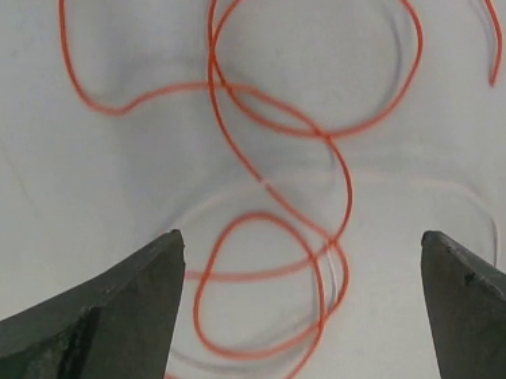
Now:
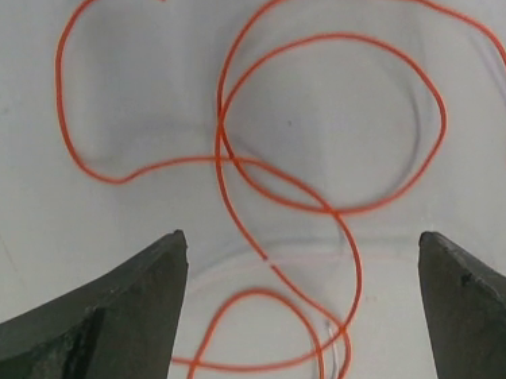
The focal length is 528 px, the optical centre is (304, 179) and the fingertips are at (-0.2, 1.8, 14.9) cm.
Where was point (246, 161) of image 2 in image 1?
[238, 88]
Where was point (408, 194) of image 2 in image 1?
[392, 115]
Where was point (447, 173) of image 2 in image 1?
[429, 92]
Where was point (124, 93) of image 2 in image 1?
[122, 28]
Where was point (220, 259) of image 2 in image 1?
[220, 185]
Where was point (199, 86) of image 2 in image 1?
[190, 19]
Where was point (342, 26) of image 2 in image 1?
out of view
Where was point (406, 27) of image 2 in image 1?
out of view
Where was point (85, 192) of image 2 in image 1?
[89, 124]
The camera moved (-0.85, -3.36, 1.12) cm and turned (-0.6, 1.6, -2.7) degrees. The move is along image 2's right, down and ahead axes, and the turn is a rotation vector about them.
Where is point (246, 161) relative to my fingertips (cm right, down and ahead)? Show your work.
Same point in image 1: (238, 88)
Lens distortion: small
Without the rotation = (238, 88) rotated by (0.6, -1.6, 2.7) degrees = (227, 79)
Shift in y = 79 - 161 = -82 px
Pixels from centre = 79 - 179 = -100 px
Depth = (focal length × move down - pixels from centre × move ahead) / shift = (528 × (-3.36) - (-100) × 1.12) / (-82) = (-1774.08 - (-112)) / (-82) = -1662.08 / (-82) = 20.3 cm
Right of the camera = (x - centre x) × depth / focal length = (246 - 304) × 20.3 / 528 = -2.2 cm
Down from the camera = (y - centre y) × depth / focal length = (161 - 179) × 20.3 / 528 = -0.7 cm
From the fingertips = (right, down, depth) - fingertips = (-2.2, -0.7, 20.3) - (-0.2, 1.8, 14.9) = (-2.0, -2.5, 5.4) cm
Between the fingers? no
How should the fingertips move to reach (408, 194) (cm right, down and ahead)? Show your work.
Same point in image 1: (392, 115)
Lens distortion: small
Without the rotation = (392, 115) rotated by (0.6, -1.6, 2.7) degrees = (380, 114)
Shift in y = 114 - 194 = -80 px
Pixels from centre = 114 - 179 = -65 px
Depth = (focal length × move down - pixels from centre × move ahead) / shift = (528 × (-3.36) - (-65) × 1.12) / (-80) = (-1774.08 - (-72.8)) / (-80) = -1701.28 / (-80) = 21.3 cm
Right of the camera = (x - centre x) × depth / focal length = (408 - 304) × 21.3 / 528 = 4.2 cm
Down from the camera = (y - centre y) × depth / focal length = (194 - 179) × 21.3 / 528 = 0.6 cm
From the fingertips = (right, down, depth) - fingertips = (4.2, 0.6, 21.3) - (-0.2, 1.8, 14.9) = (4.4, -1.2, 6.4) cm
Between the fingers? no
